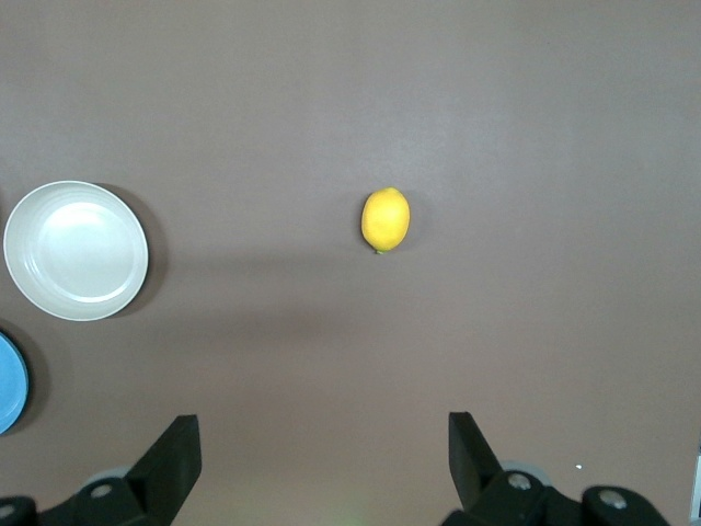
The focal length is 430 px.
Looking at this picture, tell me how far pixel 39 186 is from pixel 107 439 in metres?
0.390

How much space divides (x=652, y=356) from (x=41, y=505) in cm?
98.5

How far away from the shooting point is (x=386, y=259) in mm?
617

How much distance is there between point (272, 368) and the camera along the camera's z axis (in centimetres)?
63.9

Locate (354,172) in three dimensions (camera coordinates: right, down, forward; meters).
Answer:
(0.001, -0.130, 0.597)

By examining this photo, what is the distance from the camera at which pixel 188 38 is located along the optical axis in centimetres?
56.5

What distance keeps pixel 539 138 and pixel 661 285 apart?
28.9 centimetres

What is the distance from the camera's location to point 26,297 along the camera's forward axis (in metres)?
0.615

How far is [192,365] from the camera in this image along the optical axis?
636mm

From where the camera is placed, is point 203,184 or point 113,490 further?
point 203,184

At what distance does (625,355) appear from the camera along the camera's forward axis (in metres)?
0.644

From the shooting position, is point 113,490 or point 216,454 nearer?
point 113,490

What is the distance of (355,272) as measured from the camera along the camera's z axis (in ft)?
2.032

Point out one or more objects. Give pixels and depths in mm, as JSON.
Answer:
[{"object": "beige-pink plate", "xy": [75, 251], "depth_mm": 589}]

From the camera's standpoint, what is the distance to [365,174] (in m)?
0.598

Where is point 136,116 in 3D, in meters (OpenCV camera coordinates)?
(-0.300, -0.205, 0.581)

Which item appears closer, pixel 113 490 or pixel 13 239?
pixel 113 490

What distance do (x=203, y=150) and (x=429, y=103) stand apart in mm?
321
